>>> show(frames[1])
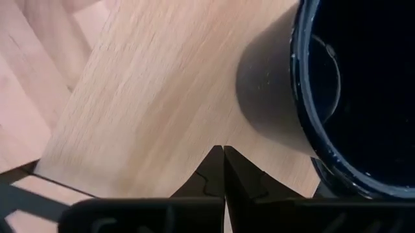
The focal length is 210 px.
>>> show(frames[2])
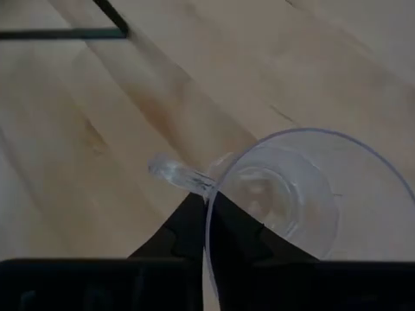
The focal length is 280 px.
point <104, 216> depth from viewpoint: 0.228 m.
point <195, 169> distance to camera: 0.217 m.
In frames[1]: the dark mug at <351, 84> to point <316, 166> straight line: 0.068 m.
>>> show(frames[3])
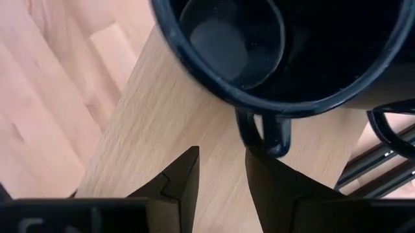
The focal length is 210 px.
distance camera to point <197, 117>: 0.160 m.
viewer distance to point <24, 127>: 0.276 m.
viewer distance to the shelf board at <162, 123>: 0.156 m.
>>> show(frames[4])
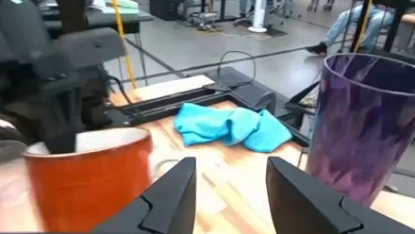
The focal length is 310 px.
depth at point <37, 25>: 0.232 m.
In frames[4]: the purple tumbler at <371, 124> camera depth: 0.235 m.
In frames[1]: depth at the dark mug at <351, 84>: 0.155 m.
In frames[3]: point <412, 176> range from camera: 0.349 m.
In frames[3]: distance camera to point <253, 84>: 0.159 m.
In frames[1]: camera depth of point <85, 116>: 0.136 m.
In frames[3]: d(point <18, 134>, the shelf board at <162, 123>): 0.248 m.
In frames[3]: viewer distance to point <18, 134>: 0.276 m.
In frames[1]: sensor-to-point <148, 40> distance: 0.140 m.
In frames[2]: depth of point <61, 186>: 0.244 m.
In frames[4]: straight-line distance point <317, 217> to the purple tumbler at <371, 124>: 0.194 m.
